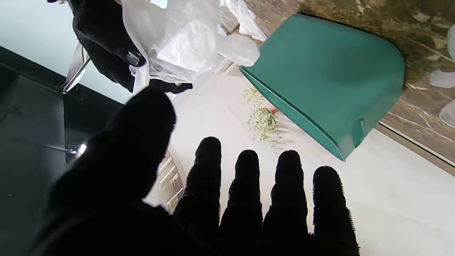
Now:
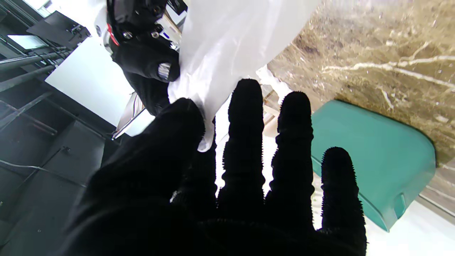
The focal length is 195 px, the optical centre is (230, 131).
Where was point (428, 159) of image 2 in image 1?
[395, 78]
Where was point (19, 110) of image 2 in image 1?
out of view
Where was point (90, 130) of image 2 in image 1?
[41, 86]
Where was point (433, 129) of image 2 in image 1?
[408, 36]
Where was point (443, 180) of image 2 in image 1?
[407, 104]
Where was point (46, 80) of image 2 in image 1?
out of view
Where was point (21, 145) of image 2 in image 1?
out of view
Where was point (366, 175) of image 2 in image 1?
[324, 100]
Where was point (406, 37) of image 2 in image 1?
out of view
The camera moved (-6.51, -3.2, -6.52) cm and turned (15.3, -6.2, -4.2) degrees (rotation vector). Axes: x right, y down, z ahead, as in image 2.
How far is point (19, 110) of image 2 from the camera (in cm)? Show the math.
Same point in image 1: out of view, so can't triangulate
Estimated depth ≈ 247.8 cm
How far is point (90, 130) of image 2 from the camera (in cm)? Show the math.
Same point in image 1: (41, 86)
Lens distortion: small
Corrected for the turn = (41, 86) rotated by (-15.3, 6.2, 4.2) degrees = (85, 129)
Shift in x = 85 - 90 = -5 px, too small to triangulate
Estimated depth ≈ 322.3 cm
